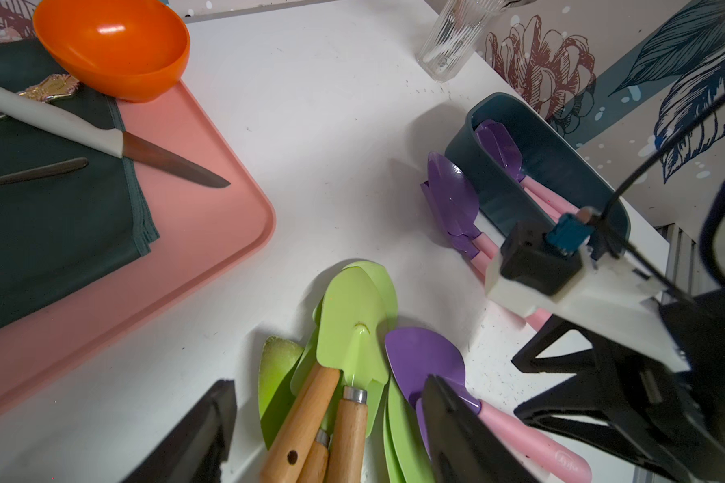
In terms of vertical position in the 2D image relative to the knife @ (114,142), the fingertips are further down.
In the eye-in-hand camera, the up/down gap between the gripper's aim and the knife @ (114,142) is 47 millimeters up.
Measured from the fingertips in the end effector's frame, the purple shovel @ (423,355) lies 82 millimeters right, 111 millimeters down and 108 millimeters forward.
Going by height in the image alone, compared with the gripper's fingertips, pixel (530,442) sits lower.
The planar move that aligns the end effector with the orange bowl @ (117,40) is 208 millimeters left and 126 millimeters up.
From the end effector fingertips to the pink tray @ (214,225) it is 199 millimeters.
